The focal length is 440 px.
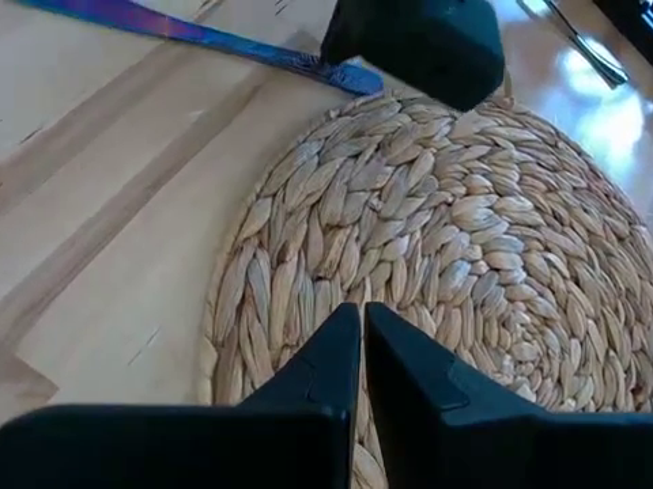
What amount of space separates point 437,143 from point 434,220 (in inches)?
1.95

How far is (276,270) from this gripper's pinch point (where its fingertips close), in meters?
0.107

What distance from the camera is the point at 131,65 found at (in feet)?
0.753

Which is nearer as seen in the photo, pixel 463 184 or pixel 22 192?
pixel 22 192

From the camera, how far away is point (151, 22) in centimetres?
23.9

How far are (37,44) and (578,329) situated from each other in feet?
1.126

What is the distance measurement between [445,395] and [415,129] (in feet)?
0.733

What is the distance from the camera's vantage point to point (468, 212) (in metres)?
0.263

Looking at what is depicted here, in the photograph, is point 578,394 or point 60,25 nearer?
point 60,25

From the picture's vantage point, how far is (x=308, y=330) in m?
0.209

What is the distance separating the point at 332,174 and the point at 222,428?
0.207 meters

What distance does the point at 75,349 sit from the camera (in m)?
0.183

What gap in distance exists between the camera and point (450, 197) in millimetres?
261

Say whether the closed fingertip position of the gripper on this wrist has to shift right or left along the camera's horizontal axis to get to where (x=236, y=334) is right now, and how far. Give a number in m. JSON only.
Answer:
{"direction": "left", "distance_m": 0.050}

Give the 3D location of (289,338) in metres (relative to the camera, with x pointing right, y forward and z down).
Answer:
(-0.018, 0.206, 0.044)

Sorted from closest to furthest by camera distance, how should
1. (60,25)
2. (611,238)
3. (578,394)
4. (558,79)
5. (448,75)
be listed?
(448,75)
(60,25)
(578,394)
(611,238)
(558,79)

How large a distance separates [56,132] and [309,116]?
0.135 metres

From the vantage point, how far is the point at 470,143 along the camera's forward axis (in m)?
0.278

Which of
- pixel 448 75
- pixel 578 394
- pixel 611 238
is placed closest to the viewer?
pixel 448 75

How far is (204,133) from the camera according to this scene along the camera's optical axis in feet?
0.773

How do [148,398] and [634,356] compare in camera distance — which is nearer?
[148,398]

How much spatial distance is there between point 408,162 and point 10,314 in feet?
0.683

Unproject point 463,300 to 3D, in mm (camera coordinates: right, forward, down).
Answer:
(76, 246, 31)

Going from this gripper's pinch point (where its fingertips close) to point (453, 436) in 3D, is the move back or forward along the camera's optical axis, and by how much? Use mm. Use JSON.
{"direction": "back", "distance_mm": 56}

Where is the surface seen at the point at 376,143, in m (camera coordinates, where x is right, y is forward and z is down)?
(0.028, 0.251, -0.058)

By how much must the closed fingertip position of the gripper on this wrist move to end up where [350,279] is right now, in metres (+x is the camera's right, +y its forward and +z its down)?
(0.003, 0.114, -0.002)

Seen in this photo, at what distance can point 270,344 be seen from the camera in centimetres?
20.3
